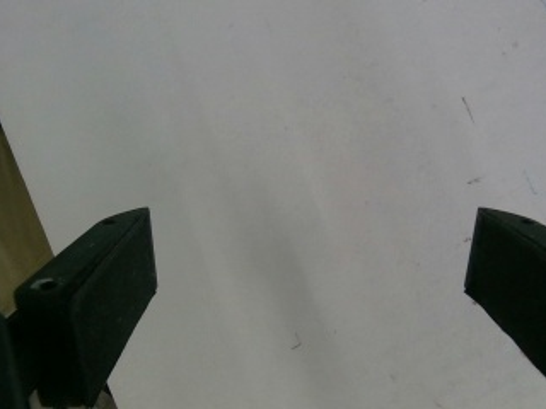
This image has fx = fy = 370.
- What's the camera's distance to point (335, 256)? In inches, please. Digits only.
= 7.7
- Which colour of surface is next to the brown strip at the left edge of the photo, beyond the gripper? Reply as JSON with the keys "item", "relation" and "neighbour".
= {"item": "brown strip", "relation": "next to", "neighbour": "white surface"}
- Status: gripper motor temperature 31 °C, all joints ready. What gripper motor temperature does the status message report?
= 31 °C
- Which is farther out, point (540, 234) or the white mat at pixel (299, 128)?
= white mat at pixel (299, 128)
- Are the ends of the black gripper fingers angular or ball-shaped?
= Angular
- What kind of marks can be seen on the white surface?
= Small dark scuffs and scratches
